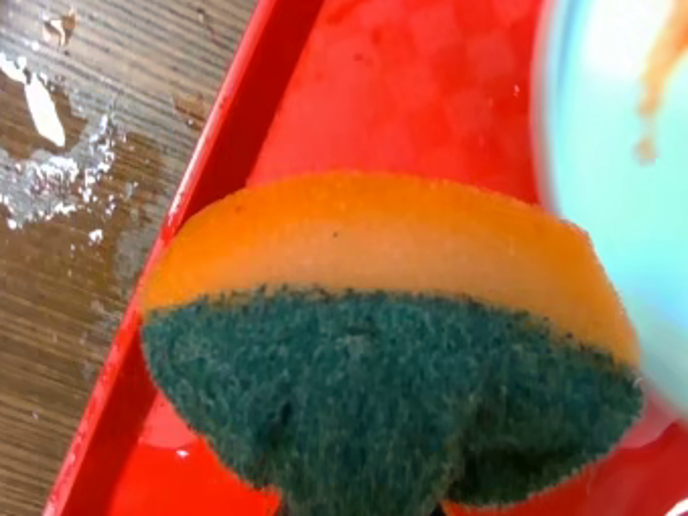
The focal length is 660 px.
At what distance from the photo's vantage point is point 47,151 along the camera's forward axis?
181 millimetres

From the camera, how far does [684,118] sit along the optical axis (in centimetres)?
17.0

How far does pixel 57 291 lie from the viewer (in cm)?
18.3

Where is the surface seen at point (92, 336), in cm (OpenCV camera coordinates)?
(-6.9, 2.2, 18.4)

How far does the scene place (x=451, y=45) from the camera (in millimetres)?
187

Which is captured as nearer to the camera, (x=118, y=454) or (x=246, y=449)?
(x=246, y=449)

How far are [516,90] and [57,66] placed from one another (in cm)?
12.8

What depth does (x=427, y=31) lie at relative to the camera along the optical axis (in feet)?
0.611

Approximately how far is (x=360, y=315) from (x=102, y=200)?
13.7 cm

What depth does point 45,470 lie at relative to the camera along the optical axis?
0.603 ft

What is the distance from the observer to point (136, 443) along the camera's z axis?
0.602 ft

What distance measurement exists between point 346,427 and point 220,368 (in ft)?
0.047

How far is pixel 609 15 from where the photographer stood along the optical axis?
164 millimetres

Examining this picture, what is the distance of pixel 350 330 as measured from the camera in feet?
0.216

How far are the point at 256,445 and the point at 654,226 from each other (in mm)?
141

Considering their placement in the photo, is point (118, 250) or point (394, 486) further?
point (118, 250)

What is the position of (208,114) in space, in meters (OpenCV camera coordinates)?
(-0.038, -0.040, 0.184)

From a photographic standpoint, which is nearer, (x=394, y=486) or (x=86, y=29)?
(x=394, y=486)

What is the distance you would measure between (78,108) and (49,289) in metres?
0.050

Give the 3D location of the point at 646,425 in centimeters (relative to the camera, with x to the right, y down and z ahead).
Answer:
(9.1, 5.1, 19.5)

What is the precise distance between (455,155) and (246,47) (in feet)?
0.211
